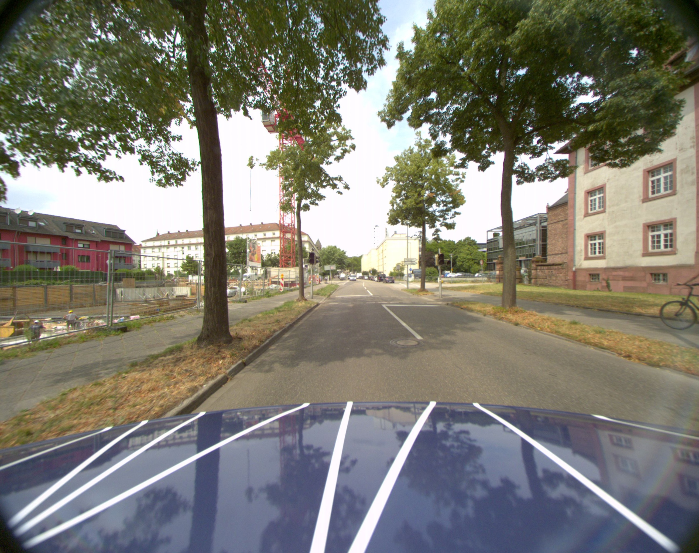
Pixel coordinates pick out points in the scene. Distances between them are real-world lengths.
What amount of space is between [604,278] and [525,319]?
51.7 feet

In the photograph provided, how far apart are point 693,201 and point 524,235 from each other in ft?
217

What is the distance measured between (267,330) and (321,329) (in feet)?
5.62

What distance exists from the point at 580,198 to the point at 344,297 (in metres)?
20.0

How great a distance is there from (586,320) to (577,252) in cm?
1642

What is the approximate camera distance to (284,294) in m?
19.9

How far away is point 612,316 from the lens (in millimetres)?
8258

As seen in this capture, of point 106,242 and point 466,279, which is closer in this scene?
point 466,279

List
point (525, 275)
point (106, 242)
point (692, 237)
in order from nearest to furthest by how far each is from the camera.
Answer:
point (692, 237) < point (525, 275) < point (106, 242)

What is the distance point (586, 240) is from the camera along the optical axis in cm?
1888

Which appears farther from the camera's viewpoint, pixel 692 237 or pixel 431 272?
pixel 431 272

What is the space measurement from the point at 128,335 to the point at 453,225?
2143 centimetres

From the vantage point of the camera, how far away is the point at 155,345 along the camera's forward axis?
18.1 feet

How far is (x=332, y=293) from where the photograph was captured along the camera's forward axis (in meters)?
22.0

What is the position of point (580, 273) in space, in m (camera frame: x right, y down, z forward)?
(18.11, -0.49, 19.35)

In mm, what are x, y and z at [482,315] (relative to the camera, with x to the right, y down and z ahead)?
(5138, 1425, 9614)

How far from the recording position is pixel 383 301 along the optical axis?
49.0 ft

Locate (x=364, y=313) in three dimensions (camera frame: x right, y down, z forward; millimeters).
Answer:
(573, 1449, 10391)

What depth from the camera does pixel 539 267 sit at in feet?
76.9

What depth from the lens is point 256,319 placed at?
874cm

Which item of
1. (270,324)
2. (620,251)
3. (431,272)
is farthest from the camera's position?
(431,272)

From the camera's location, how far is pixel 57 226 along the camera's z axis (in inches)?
1808

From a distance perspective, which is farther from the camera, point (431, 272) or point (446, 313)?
point (431, 272)
